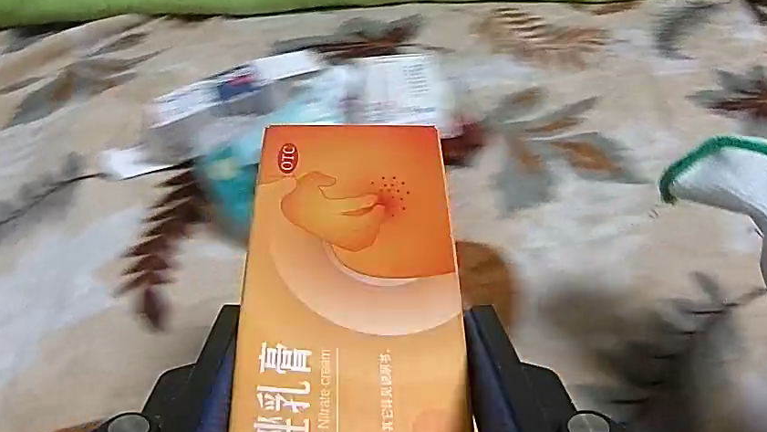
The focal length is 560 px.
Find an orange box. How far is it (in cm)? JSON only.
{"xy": [355, 323], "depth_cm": 10.7}
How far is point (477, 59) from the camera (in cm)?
46.3
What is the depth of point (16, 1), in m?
0.50
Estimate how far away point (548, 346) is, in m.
0.23
